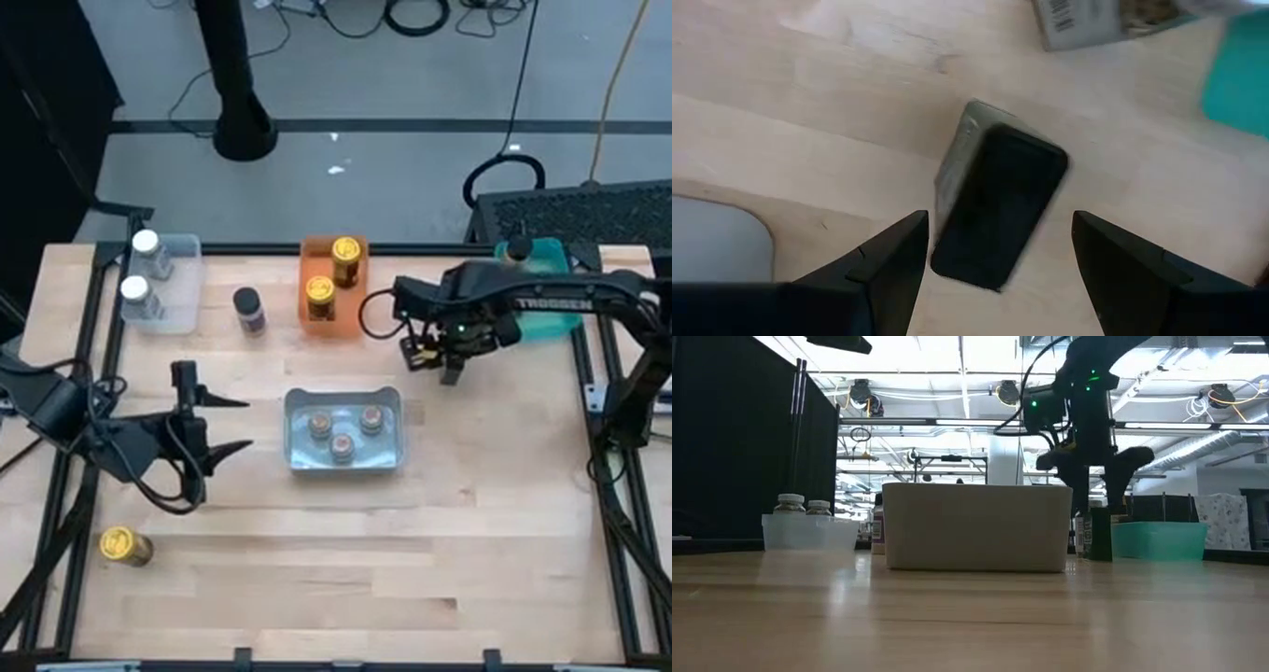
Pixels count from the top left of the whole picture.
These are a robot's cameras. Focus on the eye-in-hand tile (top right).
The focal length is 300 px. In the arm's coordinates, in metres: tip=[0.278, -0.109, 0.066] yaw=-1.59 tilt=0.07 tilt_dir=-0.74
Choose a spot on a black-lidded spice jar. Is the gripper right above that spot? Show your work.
Black-lidded spice jar: at (997, 207)
Where the gripper would land: (1001, 220)
Gap right in the picture: about -0.002 m
Gap up in the picture: about 0.009 m
Picture right, in the arm's axes = (cos(yaw), sin(yaw)) = (cos(-1.59), sin(-1.59)) = (-0.019, -1.000)
Picture up, in the arm's axes = (-sin(yaw), cos(yaw)) = (1.000, -0.019)
Move = gap right * picture right + gap up * picture up = -0.002 * (-0.019, -1.000) + 0.009 * (1.000, -0.019) = (0.009, 0.002) m
New position = tip + move = (0.278, -0.109) + (0.009, 0.002) = (0.287, -0.107) m
Distance to move = sqrt(0.009^2 + 0.002^2) = 0.009 m
Lined up (within 0.02 m)? 0.009 < 0.02, so yes
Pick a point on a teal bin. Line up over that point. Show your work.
Teal bin: at (1242, 75)
Where the gripper would land: (1001, 220)
Gap right in the picture: about 0.135 m
Gap up in the picture: about 0.051 m
Picture right, in the arm's axes = (cos(yaw), sin(yaw)) = (cos(-1.59), sin(-1.59)) = (-0.019, -1.000)
Picture up, in the arm's axes = (-sin(yaw), cos(yaw)) = (1.000, -0.019)
Move = gap right * picture right + gap up * picture up = 0.135 * (-0.019, -1.000) + 0.051 * (1.000, -0.019) = (0.048, -0.136) m
New position = tip + move = (0.278, -0.109) + (0.048, -0.136) = (0.326, -0.245) m
Distance to move = sqrt(0.048^2 + (-0.136)^2) = 0.144 m
Lined up already (within 0.02 m)? 0.144 >= 0.02, so no
